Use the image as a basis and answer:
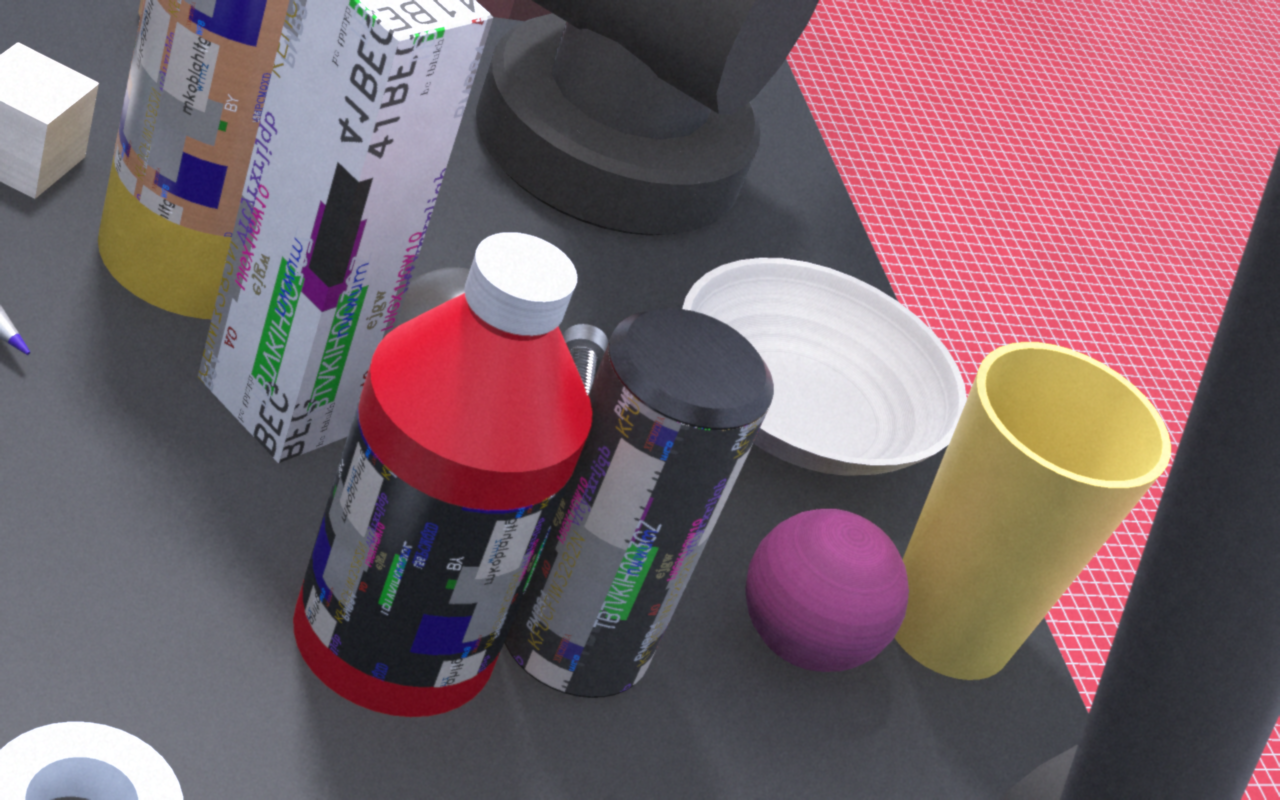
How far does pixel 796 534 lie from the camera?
76.5cm

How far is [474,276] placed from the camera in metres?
0.64

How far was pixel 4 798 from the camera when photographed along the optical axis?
2.058 ft

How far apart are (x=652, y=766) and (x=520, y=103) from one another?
1.054 ft

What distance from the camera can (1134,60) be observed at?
3003 mm

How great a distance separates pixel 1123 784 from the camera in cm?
51.4

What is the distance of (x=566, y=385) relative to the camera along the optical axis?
0.66m

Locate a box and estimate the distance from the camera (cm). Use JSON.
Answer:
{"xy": [336, 208], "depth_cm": 71.8}

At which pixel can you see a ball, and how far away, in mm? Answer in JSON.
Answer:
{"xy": [827, 590], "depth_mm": 753}

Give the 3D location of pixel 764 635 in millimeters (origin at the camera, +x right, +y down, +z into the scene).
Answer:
(43, 81, 772)

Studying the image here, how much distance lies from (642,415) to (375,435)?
3.12 inches

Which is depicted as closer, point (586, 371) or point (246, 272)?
point (246, 272)

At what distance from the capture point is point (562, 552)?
2.332ft

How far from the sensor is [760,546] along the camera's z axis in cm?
77.8

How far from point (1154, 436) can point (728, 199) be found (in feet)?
0.85

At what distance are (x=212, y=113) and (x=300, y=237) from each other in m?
0.07

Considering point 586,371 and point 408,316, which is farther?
point 586,371

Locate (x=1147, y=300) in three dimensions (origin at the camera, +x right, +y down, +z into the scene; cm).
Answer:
(58.3, -11.4, 257.0)

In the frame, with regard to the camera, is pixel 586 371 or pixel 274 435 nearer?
pixel 274 435
